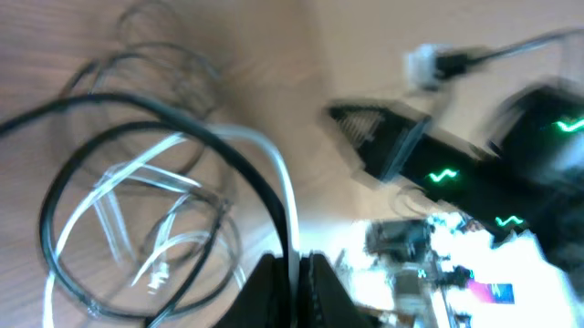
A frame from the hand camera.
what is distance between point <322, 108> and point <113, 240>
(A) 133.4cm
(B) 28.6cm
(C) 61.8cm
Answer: (C) 61.8cm
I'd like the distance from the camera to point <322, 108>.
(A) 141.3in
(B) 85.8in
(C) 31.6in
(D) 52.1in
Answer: (C) 31.6in
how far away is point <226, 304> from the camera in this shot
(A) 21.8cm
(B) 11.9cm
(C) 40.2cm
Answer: (C) 40.2cm
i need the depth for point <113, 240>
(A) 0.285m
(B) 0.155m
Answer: (A) 0.285m
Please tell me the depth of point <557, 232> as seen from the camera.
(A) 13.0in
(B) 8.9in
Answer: (B) 8.9in
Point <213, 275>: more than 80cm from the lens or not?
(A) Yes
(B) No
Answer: (B) No
